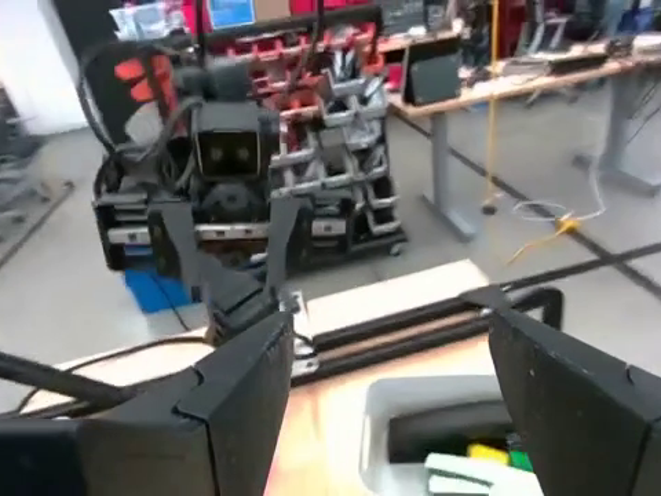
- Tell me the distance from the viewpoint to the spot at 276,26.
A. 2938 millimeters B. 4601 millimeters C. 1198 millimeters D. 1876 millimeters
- D. 1876 millimeters
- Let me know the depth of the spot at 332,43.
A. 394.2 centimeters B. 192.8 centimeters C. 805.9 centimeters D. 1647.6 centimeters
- B. 192.8 centimeters
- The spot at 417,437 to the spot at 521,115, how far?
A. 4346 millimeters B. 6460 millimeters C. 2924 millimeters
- A. 4346 millimeters
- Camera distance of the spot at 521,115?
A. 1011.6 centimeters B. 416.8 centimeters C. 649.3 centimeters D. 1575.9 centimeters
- B. 416.8 centimeters
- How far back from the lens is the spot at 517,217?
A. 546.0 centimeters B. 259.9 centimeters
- B. 259.9 centimeters
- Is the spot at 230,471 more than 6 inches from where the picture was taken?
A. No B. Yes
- A. No
